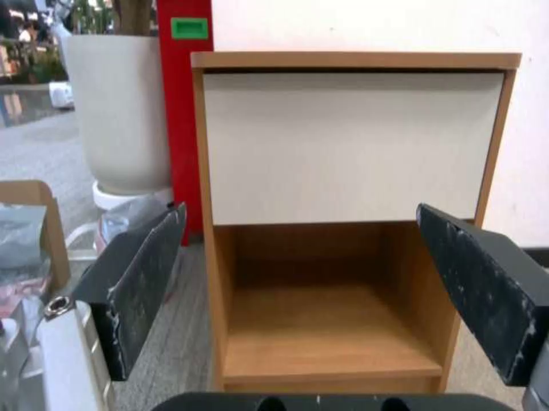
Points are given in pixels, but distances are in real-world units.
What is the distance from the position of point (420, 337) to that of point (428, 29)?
51.8cm

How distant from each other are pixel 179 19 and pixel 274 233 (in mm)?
497

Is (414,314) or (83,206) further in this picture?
(83,206)

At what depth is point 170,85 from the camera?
0.787 metres

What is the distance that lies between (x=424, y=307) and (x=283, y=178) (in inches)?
13.97

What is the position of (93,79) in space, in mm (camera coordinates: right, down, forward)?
(-547, -282, 834)

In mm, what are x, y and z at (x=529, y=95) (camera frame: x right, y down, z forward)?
(645, -209, 706)

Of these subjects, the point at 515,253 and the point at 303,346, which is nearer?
the point at 515,253

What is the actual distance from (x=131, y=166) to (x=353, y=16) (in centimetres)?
74.9

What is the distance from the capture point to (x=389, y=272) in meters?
0.665

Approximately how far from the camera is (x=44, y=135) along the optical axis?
7.193 ft

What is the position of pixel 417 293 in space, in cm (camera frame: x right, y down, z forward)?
(28.0, 13.2, 54.9)

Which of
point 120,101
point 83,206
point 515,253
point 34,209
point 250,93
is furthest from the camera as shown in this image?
point 83,206

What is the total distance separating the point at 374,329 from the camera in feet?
1.756

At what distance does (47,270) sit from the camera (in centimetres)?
65.5

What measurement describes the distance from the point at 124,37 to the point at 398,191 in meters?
0.833

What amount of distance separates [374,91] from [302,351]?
34.6 cm

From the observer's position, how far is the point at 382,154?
0.359 meters

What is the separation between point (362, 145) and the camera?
1.164 ft

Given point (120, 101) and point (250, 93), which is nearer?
point (250, 93)

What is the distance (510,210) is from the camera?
793mm

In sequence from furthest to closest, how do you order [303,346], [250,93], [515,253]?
[303,346], [250,93], [515,253]

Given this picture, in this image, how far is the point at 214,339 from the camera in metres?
0.433
